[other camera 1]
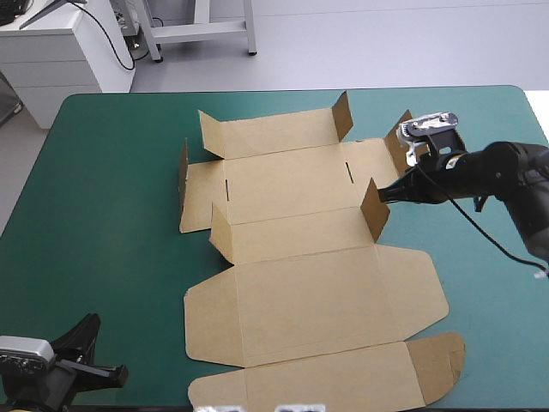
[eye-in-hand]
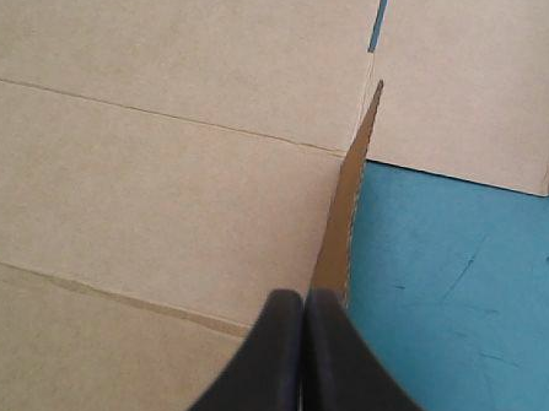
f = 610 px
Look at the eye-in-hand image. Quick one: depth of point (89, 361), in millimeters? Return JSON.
{"estimate_mm": 320}

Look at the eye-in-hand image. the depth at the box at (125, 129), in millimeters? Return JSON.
{"estimate_mm": 350}

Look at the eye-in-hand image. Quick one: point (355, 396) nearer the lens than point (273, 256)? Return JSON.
{"estimate": true}

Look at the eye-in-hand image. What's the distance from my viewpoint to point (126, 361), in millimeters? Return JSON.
{"estimate_mm": 317}

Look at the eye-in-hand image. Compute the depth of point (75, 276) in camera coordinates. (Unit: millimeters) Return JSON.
{"estimate_mm": 332}

